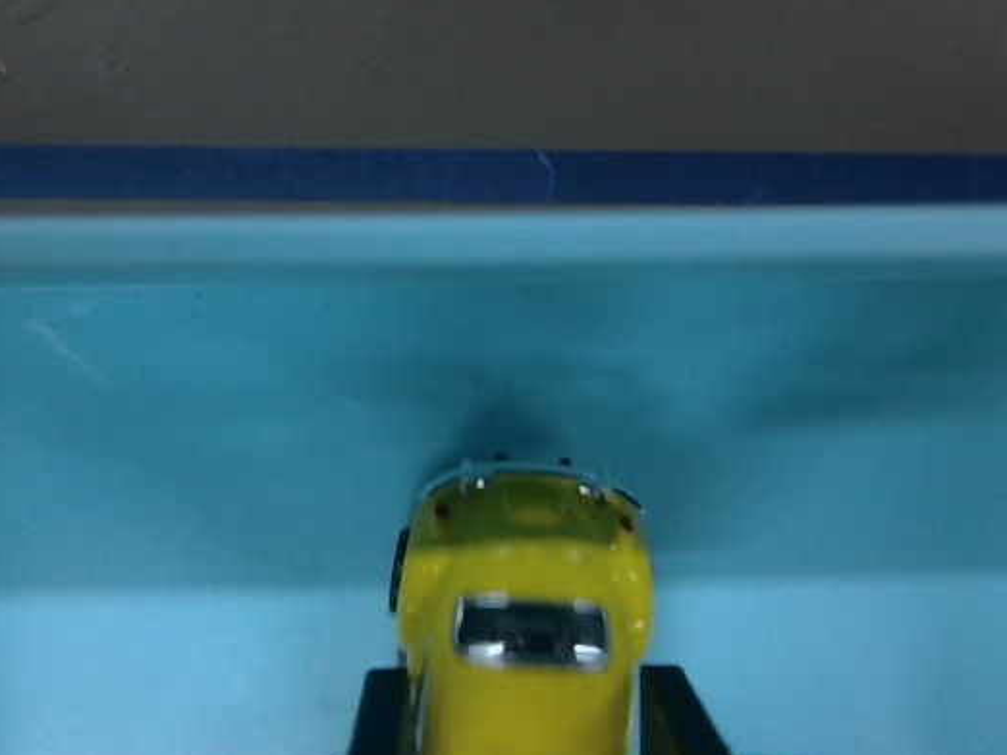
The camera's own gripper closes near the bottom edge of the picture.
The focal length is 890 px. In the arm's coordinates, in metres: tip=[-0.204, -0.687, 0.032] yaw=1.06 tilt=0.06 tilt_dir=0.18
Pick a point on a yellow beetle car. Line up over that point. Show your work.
Yellow beetle car: pixel (519, 593)
Where the gripper would land: (525, 725)
Gap right in the picture ≈ -0.002 m
Gap up in the picture ≈ 0.028 m
Picture right, in the arm's axes = (cos(yaw), sin(yaw)) = (cos(1.06), sin(1.06)) = (0.489, 0.872)
Picture up, in the arm's axes = (-sin(yaw), cos(yaw)) = (-0.872, 0.489)
Move = gap right × picture right + gap up × picture up = -0.002 × (0.489, 0.872) + 0.028 × (-0.872, 0.489) = (-0.025, 0.012) m
New position = tip + move = (-0.204, -0.687) + (-0.025, 0.012) = (-0.229, -0.675) m
Distance to move = √((-0.025)² + 0.012²) = 0.028 m
Lined up before the move (within 0.02 m)? 0.028 ≥ 0.02, so no
